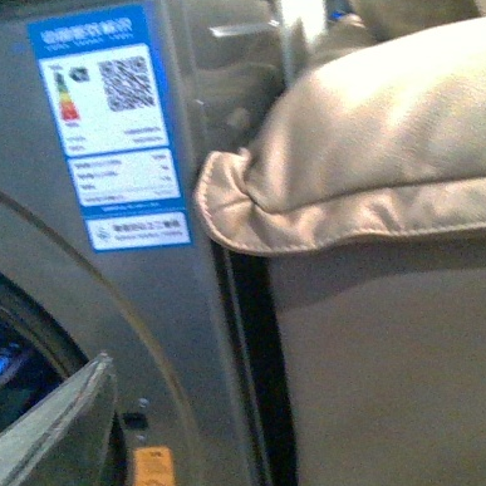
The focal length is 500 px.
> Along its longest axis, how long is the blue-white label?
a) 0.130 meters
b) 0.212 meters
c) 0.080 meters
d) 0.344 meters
a
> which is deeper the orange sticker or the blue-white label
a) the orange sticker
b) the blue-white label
a
